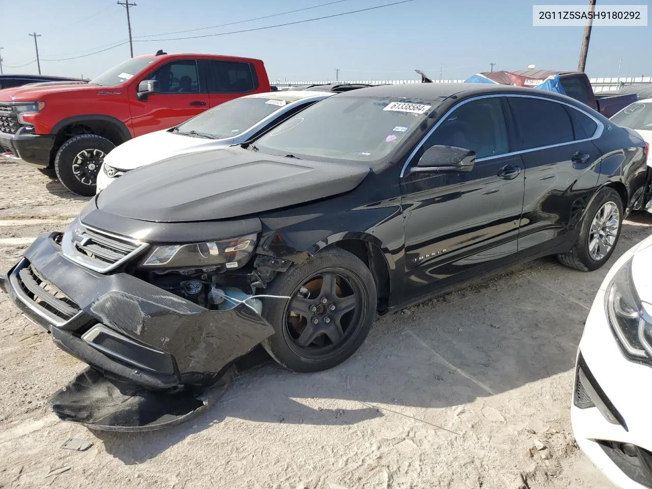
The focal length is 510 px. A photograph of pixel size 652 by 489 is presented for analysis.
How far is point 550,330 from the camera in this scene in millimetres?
3768

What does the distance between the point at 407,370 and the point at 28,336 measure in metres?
2.48

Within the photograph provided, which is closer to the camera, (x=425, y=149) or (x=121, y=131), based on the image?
(x=425, y=149)

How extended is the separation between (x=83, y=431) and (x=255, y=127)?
423 cm

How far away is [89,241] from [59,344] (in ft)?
1.98

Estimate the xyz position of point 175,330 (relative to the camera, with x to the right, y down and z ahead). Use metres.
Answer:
(-0.71, 0.41, 2.43)

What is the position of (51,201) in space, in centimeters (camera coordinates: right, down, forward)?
(-386, -60, 721)

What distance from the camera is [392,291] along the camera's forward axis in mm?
3277

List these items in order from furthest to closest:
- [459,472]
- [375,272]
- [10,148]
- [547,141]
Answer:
[10,148], [547,141], [375,272], [459,472]

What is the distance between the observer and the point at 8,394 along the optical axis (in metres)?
2.82

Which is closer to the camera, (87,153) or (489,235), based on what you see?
(489,235)

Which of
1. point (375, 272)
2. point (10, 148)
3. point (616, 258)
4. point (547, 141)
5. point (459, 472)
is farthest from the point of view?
point (10, 148)

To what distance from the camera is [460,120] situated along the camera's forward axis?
360 cm

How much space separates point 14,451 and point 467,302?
3.19m

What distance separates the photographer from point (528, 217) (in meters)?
3.99

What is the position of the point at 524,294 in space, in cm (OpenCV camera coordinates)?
(168, 43, 436)

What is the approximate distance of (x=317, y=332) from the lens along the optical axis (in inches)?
119

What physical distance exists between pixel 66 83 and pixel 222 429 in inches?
329

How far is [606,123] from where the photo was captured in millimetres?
4789

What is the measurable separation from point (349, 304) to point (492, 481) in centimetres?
121

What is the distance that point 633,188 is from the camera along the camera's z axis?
500 centimetres

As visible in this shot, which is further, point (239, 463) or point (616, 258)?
point (616, 258)

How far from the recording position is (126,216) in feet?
9.13
